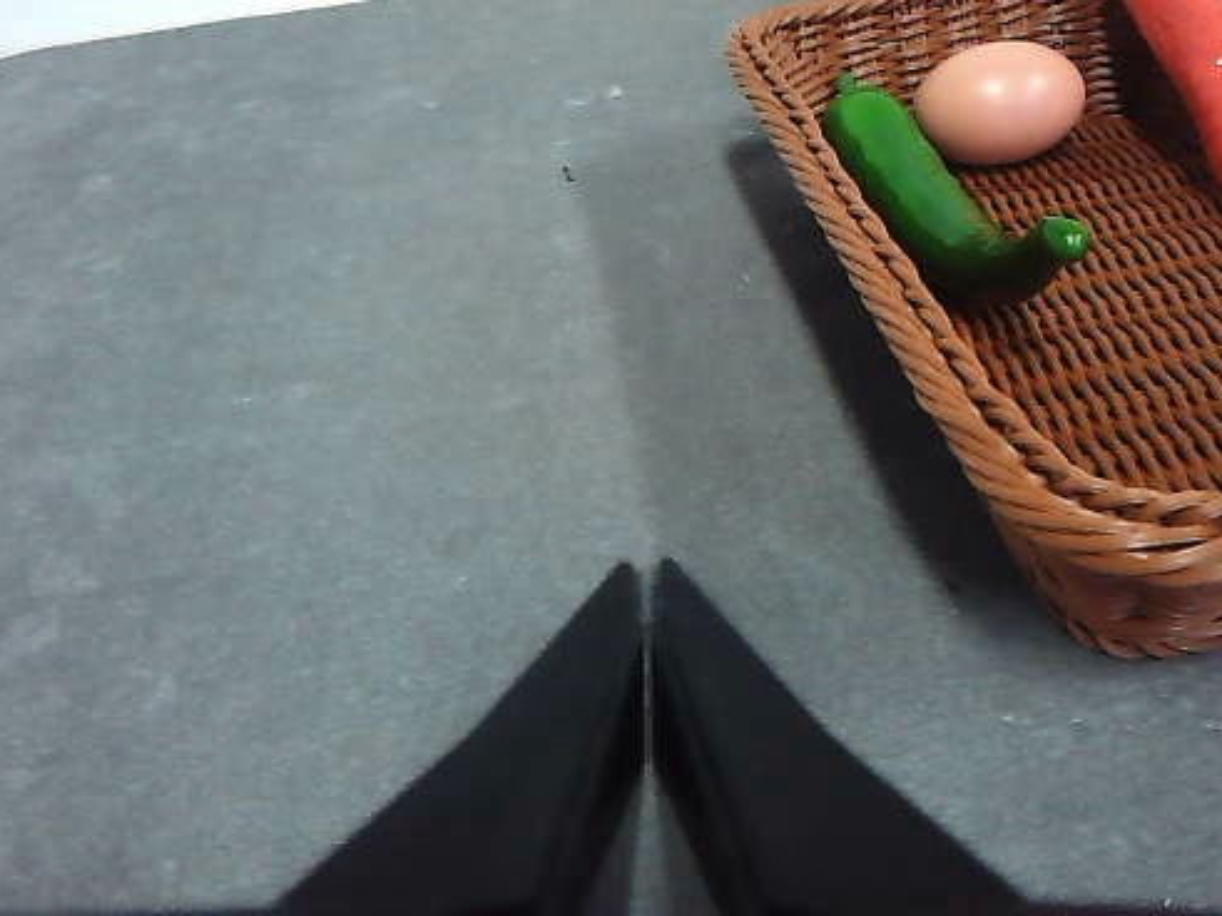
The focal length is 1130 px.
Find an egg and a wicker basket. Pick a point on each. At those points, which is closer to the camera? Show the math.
Egg: pixel (996, 105), depth ~ 41.0 cm
Wicker basket: pixel (1185, 431), depth ~ 30.2 cm
Compare the depths: 30.2 < 41.0
Answer: wicker basket
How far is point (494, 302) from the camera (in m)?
0.42
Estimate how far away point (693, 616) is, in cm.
10.6
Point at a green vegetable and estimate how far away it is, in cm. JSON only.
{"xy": [937, 220], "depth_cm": 35.2}
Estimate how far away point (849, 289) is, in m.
0.40
